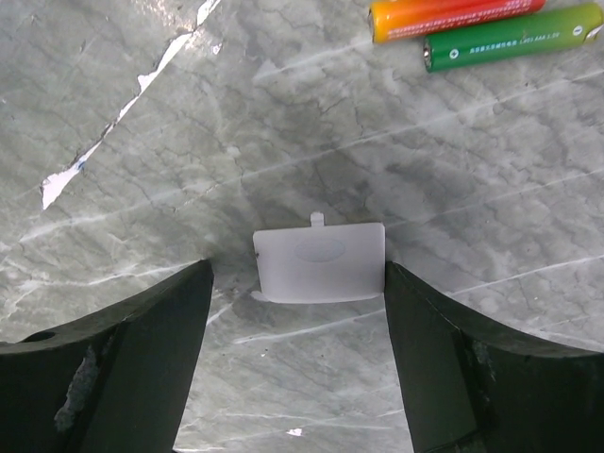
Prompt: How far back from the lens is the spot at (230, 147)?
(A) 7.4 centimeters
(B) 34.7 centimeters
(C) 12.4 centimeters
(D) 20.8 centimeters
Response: C

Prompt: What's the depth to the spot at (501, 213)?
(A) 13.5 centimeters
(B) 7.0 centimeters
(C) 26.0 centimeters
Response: A

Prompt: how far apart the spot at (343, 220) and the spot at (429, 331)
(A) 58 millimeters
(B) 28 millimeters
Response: A

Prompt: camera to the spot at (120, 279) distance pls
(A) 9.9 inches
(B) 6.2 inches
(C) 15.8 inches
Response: B

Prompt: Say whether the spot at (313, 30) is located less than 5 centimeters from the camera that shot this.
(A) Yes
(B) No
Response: B

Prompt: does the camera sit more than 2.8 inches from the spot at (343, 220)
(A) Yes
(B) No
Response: A

